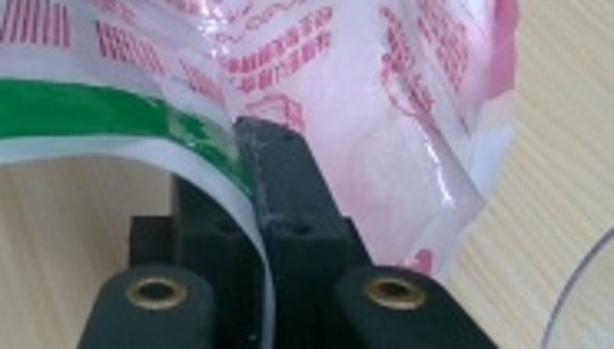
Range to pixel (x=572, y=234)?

13.3 in.

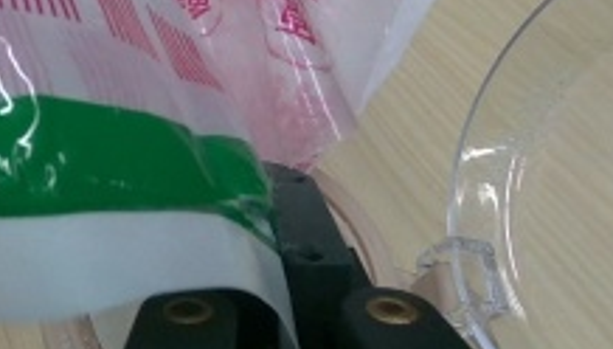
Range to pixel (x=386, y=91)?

12.4 in.

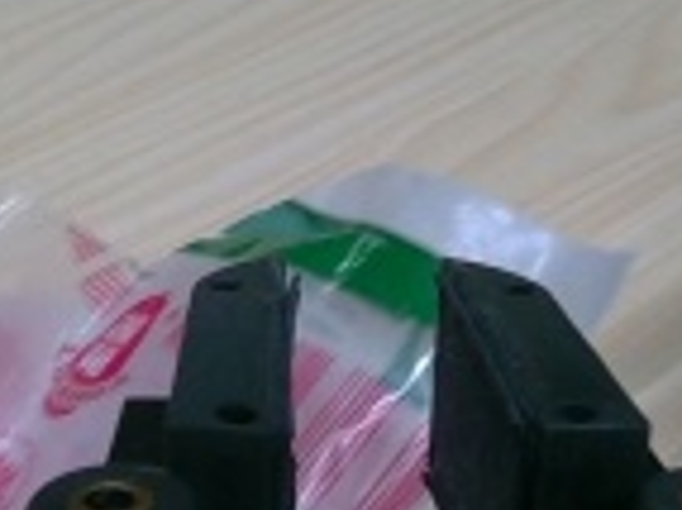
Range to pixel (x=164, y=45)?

12.6 in.

